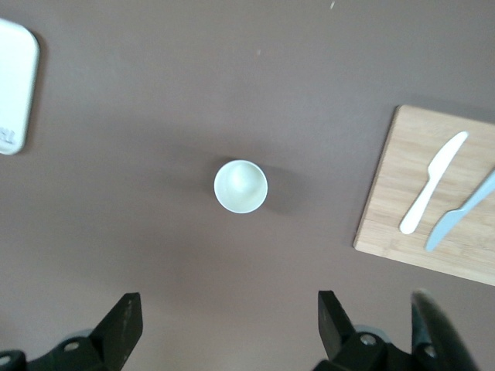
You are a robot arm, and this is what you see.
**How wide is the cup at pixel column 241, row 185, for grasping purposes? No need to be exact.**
About 0.08m

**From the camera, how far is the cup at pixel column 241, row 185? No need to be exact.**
About 0.49m

